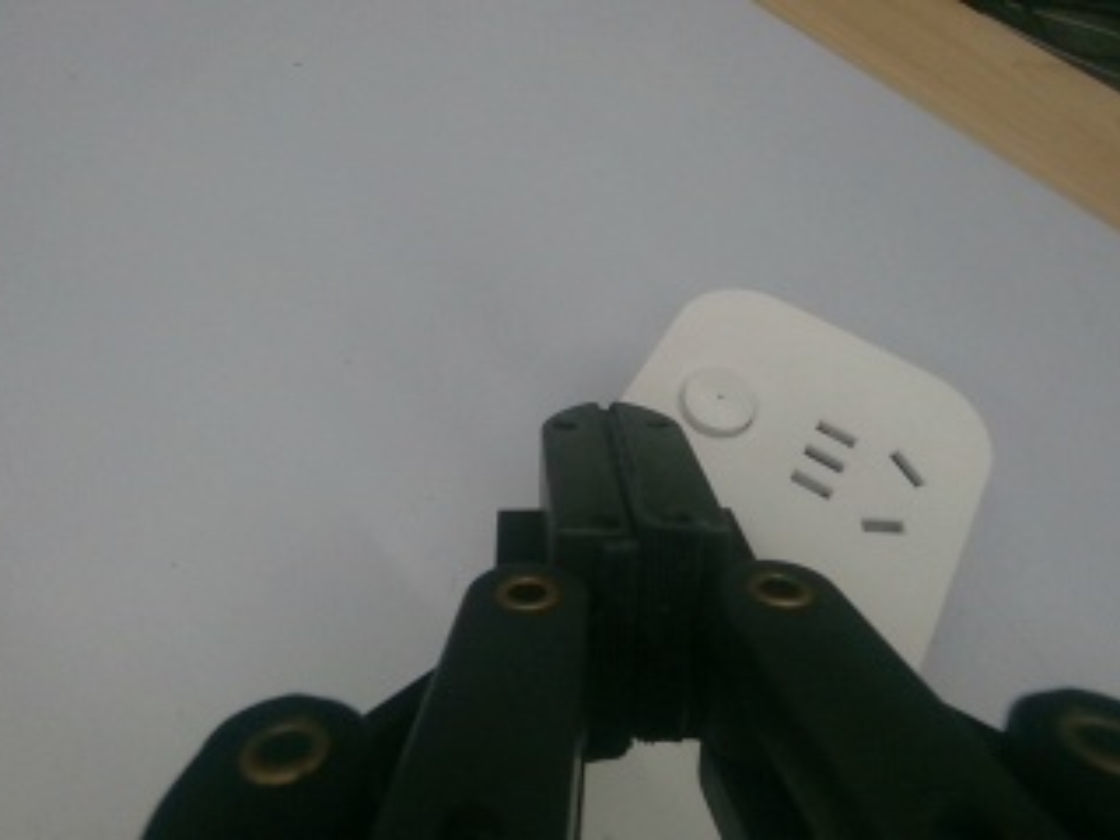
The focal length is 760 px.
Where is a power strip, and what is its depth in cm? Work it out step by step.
Pixel: (838, 442)
Endpoints: (667, 338), (961, 547)
Size in the image = √((961 - 667)² + (547 - 338)²) = 361 px
Real size ≈ 6.7 cm
Distance = focal length × real size / size in the image = 760 × 6.7 / 361 = 14.1 cm
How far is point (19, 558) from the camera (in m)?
0.161
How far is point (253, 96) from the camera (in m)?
0.236
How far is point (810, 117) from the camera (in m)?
0.242
